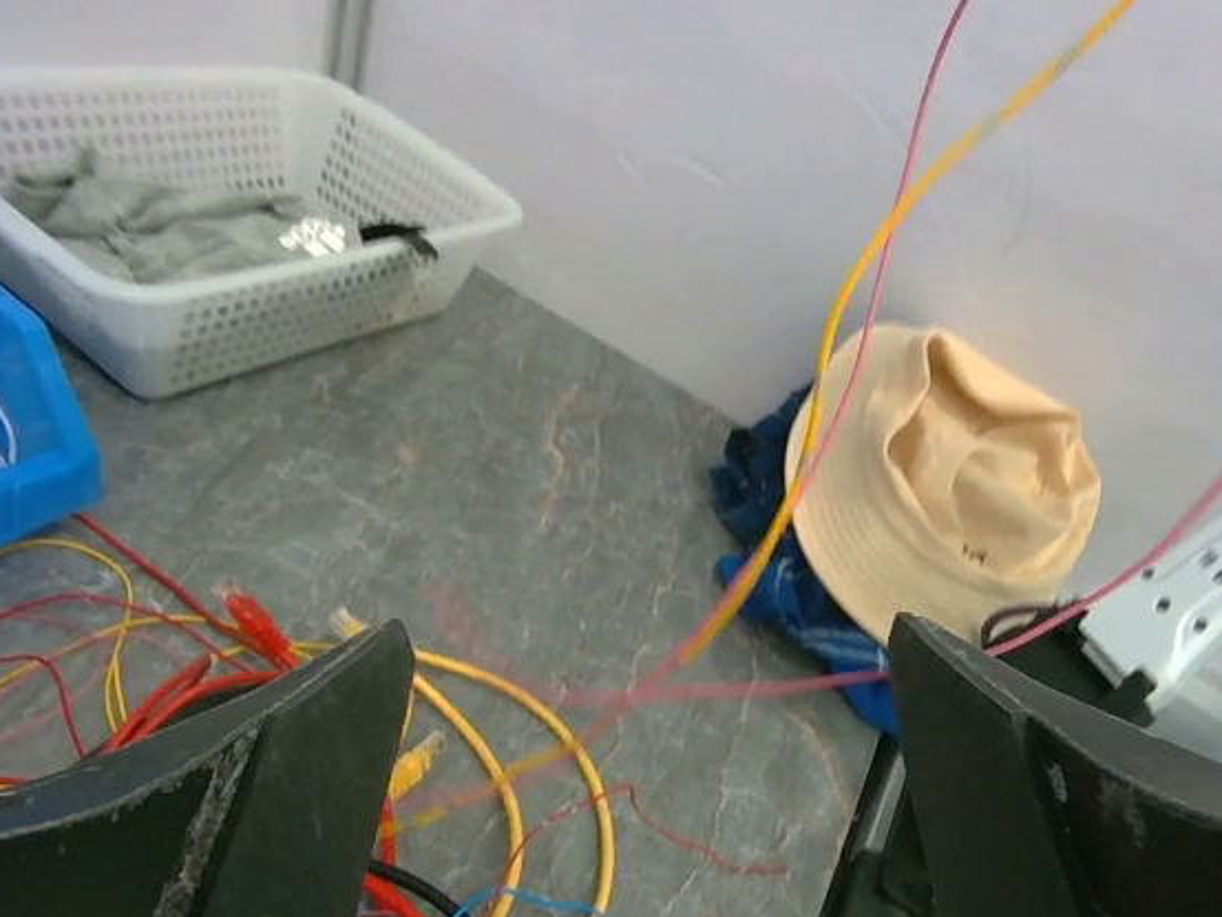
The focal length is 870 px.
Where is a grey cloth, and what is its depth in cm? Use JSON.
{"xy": [142, 230], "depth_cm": 56.7}
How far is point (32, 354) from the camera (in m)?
0.398
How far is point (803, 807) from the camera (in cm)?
49.6
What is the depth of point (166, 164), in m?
0.671
